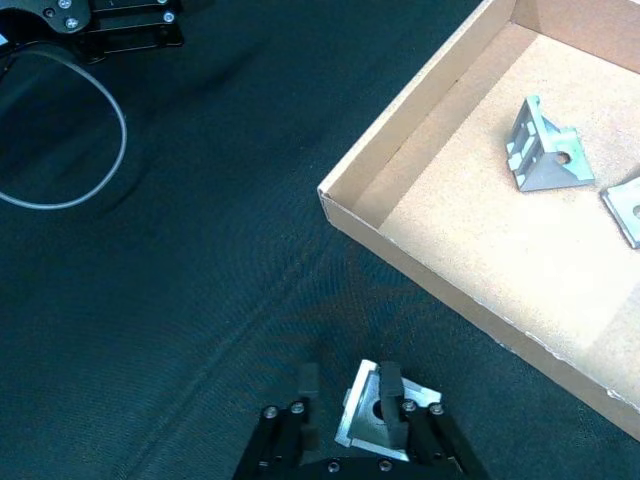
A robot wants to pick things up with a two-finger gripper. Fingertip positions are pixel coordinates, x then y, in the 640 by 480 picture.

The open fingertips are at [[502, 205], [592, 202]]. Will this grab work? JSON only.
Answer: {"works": false, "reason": "slips"}

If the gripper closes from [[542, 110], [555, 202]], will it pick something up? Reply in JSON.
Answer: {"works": true}

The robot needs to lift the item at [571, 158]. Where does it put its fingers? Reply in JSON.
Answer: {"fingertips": [[494, 167], [582, 138]]}

